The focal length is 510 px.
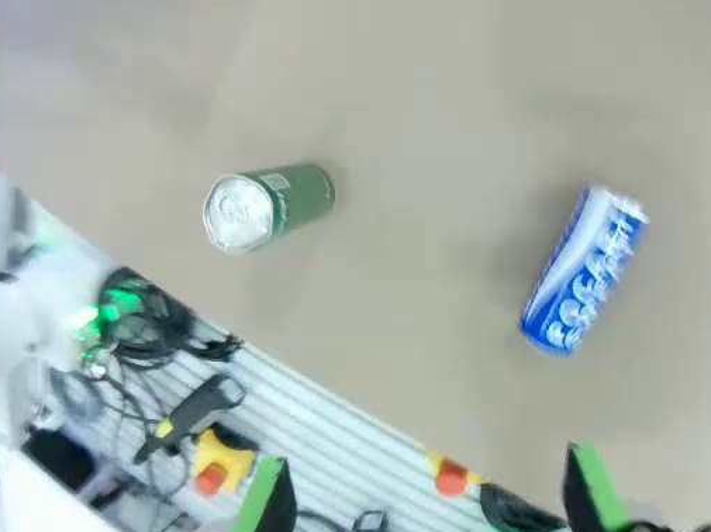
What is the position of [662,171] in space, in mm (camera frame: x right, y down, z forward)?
(235, -78, 341)

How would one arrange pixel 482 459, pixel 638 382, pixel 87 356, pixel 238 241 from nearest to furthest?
pixel 238 241, pixel 638 382, pixel 482 459, pixel 87 356

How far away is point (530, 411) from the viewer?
1.433 ft

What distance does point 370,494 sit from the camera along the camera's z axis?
26.44 inches

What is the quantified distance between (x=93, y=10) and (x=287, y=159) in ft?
0.910

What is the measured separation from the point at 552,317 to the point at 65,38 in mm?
553

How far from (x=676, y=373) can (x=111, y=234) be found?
1.900ft

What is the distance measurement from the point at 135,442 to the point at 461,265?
0.648 m

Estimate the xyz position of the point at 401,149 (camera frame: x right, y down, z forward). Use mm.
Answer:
(36, -93, 400)

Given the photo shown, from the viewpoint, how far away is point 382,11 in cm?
36.8

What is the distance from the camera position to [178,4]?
41.1 centimetres

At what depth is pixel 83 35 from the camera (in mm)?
448

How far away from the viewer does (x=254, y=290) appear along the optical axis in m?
0.484

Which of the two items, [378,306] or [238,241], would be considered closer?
[238,241]

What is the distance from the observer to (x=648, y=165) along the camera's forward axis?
1.129ft

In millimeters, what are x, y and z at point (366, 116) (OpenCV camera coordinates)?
(8, -121, 399)

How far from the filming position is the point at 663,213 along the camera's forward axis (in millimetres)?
351

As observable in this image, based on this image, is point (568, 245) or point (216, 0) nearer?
point (568, 245)

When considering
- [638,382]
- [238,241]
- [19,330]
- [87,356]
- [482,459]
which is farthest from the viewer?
[87,356]

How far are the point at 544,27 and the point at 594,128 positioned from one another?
0.086m

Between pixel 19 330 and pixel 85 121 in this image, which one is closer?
pixel 85 121

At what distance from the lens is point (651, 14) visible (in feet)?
1.009

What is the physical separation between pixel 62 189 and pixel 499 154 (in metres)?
0.467
